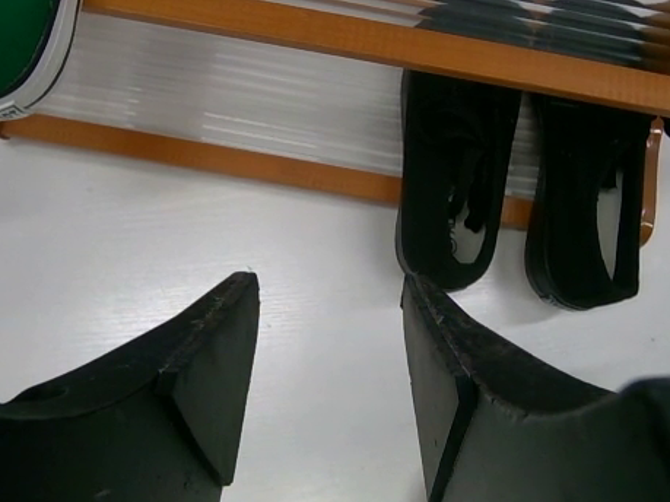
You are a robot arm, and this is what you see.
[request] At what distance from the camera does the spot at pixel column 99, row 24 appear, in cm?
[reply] 44.6
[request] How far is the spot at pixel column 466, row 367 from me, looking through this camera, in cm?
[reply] 8.4
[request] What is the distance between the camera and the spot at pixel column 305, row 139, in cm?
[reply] 43.9
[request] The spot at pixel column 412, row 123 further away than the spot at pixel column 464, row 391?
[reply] Yes
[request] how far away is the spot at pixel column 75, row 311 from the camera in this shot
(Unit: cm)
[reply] 42.0
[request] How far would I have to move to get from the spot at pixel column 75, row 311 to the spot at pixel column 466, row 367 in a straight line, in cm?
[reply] 39.5
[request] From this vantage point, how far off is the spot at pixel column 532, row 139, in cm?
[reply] 42.6
